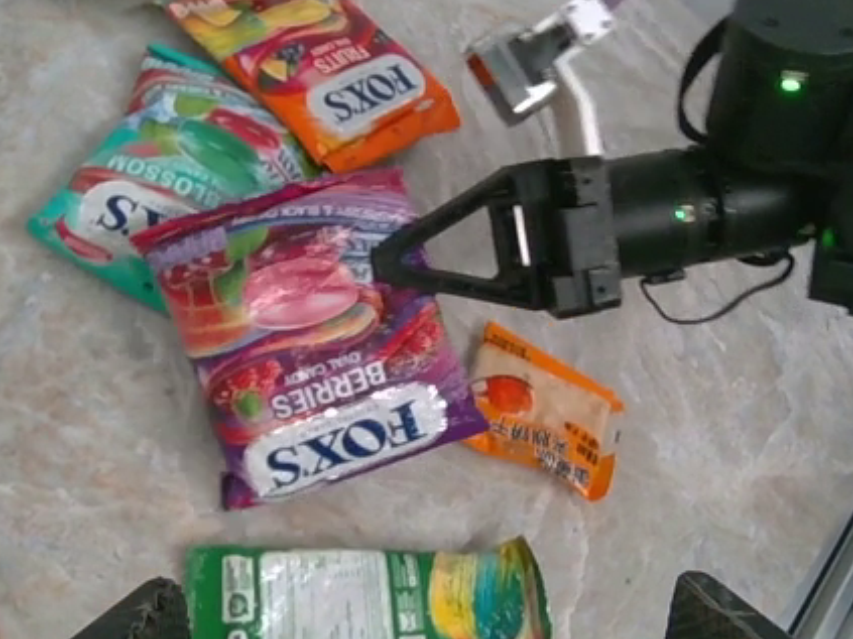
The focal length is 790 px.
<question>Dragging the mouse pointer from the purple packet at (331, 377) to the orange-yellow packet at (555, 422) in this image, which way would it move, right or left?</question>
<answer>Right.</answer>
<question>From the camera's view, to catch the purple packet at (331, 377) before it topples sideways into the orange-yellow packet at (555, 422), put the support on its left or right side?</question>
<answer>Right.</answer>
<question>A crop window starts centred on the image; to bring it closer to the teal packet at (198, 146), should it slide left or right?</question>
<answer>Left.</answer>
